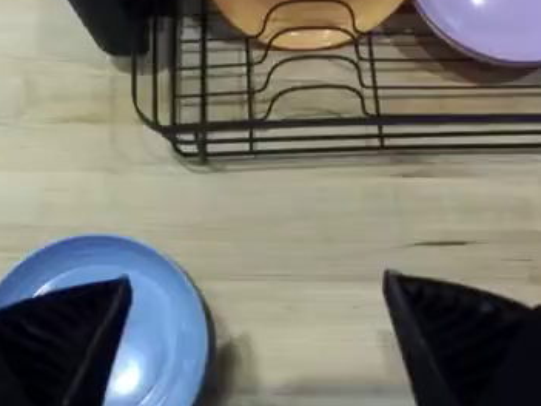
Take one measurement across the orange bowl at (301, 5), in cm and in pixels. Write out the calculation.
True span: about 15.1 cm
Edge pixels: (219, 6), (398, 6)
Span in pixels = 398 - 219 = 179 px
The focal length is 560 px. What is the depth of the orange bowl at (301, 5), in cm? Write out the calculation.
Depth = focal length * true span / span in pixels = 560 * 15.1 / 179 = 47.2 cm
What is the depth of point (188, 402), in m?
0.41
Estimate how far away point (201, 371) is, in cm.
41.6
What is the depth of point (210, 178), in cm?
48.2
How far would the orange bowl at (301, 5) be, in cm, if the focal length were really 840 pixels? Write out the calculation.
Depth = focal length * true span / span in pixels = 840 * 15.1 / 179 = 70.9 cm
